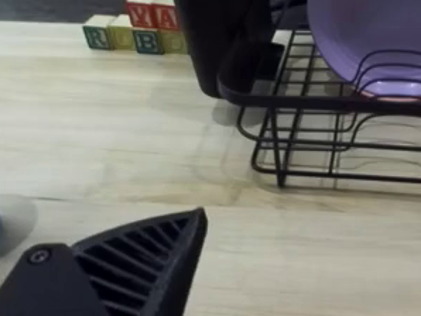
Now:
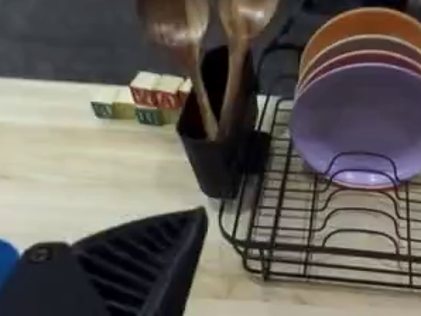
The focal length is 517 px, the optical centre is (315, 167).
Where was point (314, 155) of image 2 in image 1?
[339, 58]
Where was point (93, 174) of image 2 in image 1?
[79, 94]
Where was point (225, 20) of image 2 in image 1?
out of view
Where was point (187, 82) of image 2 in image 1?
out of view
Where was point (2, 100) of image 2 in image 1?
out of view
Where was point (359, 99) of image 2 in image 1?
out of view
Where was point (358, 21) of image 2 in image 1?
out of view
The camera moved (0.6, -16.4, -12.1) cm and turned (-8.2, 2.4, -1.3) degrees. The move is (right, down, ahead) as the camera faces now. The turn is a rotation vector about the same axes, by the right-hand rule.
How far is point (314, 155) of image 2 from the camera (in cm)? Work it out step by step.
In image 1: (339, 58)
Lens distortion: small
Corrected for the turn = (339, 58) rotated by (8.2, -2.4, 1.3) degrees = (321, -22)
Parallax in y = -22 − 155 = -177 px
Pixels from centre = -22 − 167 = -189 px
Depth = (focal length × move down − pixels from centre × move ahead) / parallax = (517 × (-16.4) − (-189) × (-12.1)) / (-177) = (-8478.8 − 2286.9) / (-177) = -10765.7 / (-177) = 60.8 cm
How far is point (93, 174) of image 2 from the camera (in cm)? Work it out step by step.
In image 1: (79, 94)
Lens distortion: small
Corrected for the turn = (79, 94) rotated by (8.2, -2.4, 1.3) degrees = (47, 8)
Parallax in y = 8 − 174 = -166 px
Pixels from centre = 8 − 167 = -159 px
Depth = (focal length × move down − pixels from centre × move ahead) / parallax = (517 × (-16.4) − (-159) × (-12.1)) / (-166) = (-8478.8 − 1923.9) / (-166) = -10402.7 / (-166) = 62.7 cm
